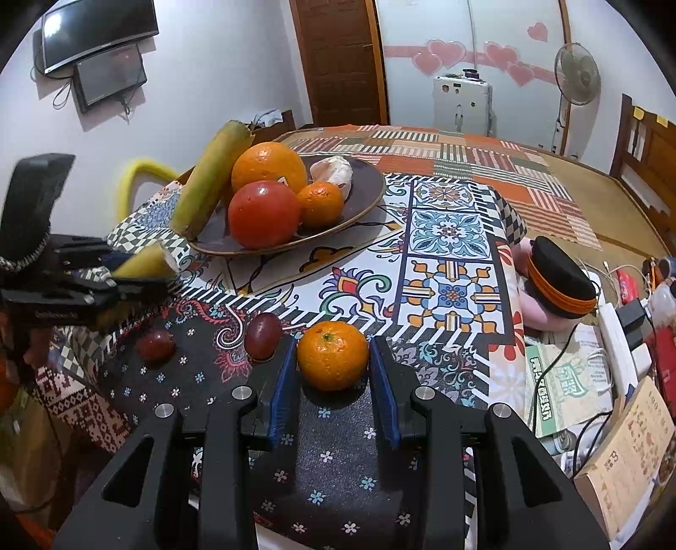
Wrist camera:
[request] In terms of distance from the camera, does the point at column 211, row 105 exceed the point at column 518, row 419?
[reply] yes
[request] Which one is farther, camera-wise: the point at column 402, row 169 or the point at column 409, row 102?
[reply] In terms of distance to the camera, between the point at column 402, row 169 and the point at column 409, row 102 the larger belongs to the point at column 409, row 102.
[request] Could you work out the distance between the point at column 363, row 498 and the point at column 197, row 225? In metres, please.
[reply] A string stretched from the point at column 363, row 498 to the point at column 197, row 225 would measure 0.215m.
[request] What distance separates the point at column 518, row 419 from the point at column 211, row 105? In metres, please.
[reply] A straight line from the point at column 518, row 419 to the point at column 211, row 105 would be 1.995m long.
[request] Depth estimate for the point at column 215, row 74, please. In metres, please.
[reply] The point at column 215, row 74 sits 1.278m from the camera.
